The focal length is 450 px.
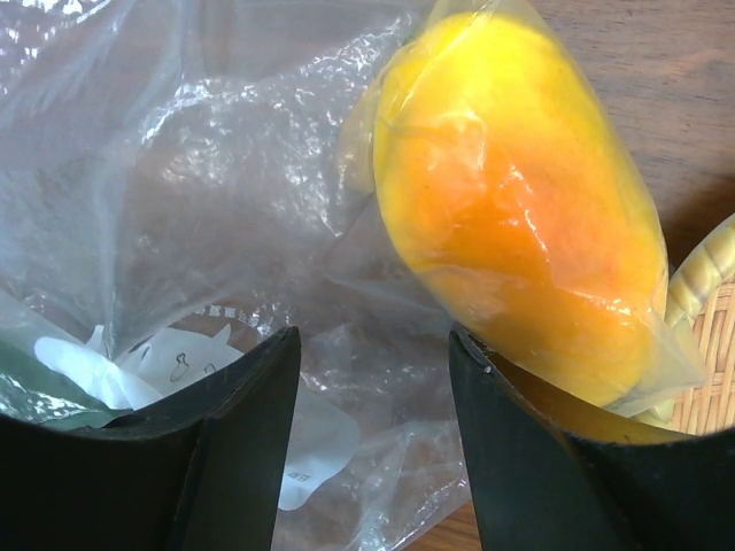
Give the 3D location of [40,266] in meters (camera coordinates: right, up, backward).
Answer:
(-0.160, 0.008, -0.213)

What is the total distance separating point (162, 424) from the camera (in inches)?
2.83

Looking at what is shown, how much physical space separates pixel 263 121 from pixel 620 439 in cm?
16.8

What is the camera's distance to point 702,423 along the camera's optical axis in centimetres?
15.6

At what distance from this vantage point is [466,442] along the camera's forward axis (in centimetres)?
12.2

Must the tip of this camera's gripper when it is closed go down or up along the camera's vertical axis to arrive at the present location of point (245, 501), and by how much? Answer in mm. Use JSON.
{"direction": "down", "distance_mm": 26}

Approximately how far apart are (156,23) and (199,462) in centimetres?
16.4

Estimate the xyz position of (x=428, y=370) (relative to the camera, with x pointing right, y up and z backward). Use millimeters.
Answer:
(22, -37, -192)

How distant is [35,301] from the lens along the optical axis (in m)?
0.216

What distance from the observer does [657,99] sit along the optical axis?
135mm

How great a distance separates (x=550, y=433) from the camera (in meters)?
0.064

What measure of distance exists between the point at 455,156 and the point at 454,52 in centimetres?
2.6

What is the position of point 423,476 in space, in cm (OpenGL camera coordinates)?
(2.1, -8.7, -20.2)

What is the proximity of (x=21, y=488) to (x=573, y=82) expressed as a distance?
128mm

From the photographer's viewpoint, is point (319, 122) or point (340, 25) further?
point (319, 122)

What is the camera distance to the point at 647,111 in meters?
0.137

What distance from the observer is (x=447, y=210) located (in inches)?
4.85

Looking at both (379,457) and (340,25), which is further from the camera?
(379,457)

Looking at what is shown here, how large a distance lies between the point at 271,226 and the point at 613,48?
0.137 meters

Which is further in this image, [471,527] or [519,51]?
[471,527]

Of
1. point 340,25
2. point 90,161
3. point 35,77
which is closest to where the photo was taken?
point 340,25

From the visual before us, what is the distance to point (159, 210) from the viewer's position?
0.650 feet

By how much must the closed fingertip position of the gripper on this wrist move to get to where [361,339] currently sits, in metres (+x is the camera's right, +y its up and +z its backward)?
(-0.005, -0.007, -0.048)

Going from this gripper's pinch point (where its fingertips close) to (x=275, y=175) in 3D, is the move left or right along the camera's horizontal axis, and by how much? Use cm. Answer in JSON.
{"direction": "left", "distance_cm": 4.1}

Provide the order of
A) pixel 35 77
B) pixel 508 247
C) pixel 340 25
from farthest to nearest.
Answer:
pixel 35 77
pixel 340 25
pixel 508 247

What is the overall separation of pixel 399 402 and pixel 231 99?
0.144 metres

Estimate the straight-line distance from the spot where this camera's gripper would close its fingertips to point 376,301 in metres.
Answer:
0.041
